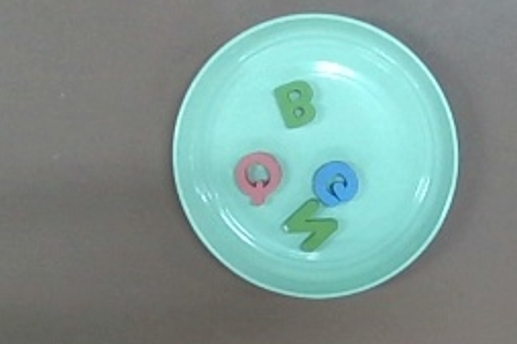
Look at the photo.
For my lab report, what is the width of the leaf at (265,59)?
leaf not found
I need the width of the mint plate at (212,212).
20.0 cm
